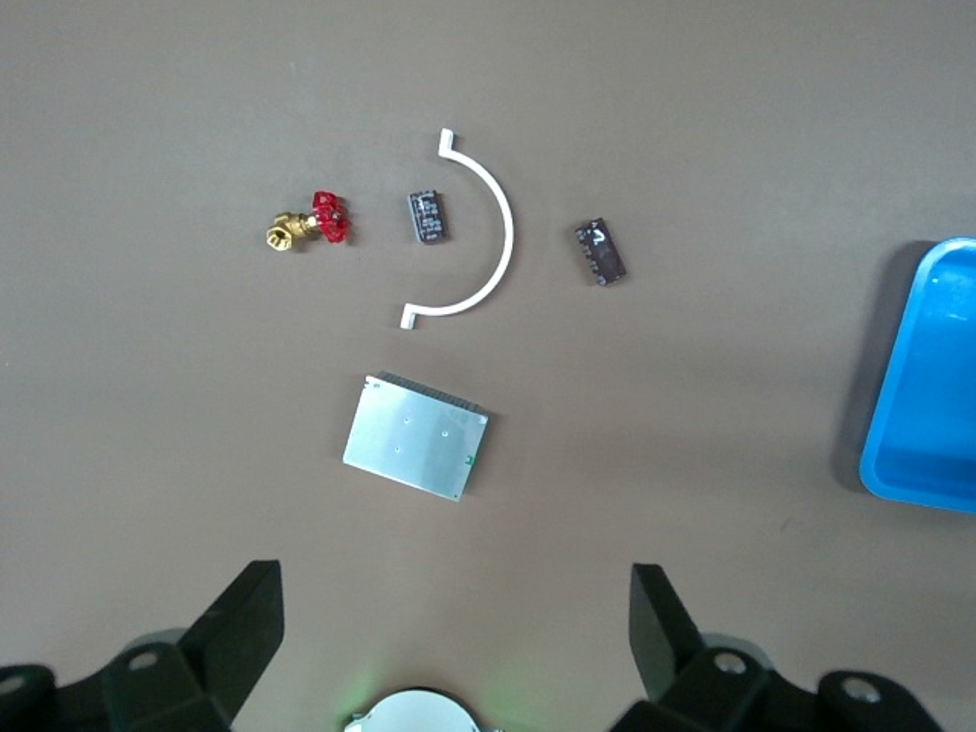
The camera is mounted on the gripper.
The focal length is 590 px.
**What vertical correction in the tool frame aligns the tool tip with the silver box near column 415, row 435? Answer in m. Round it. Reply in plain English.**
The TCP, moving up or down in the gripper frame to center on the silver box near column 415, row 435, needs to go 0.04 m down.

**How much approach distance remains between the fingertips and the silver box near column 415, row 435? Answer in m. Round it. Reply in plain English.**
The silver box near column 415, row 435 lies ahead of the gripper tips, along the gripper axis, by 0.44 m.

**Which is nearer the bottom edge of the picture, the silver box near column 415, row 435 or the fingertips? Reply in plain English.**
The fingertips are closer to the bottom edge than the silver box near column 415, row 435.

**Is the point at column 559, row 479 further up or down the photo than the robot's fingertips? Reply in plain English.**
The point at column 559, row 479 is further up in the photo.

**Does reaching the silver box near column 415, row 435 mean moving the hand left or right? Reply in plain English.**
The side of the gripper that the silver box near column 415, row 435 is on is the left.

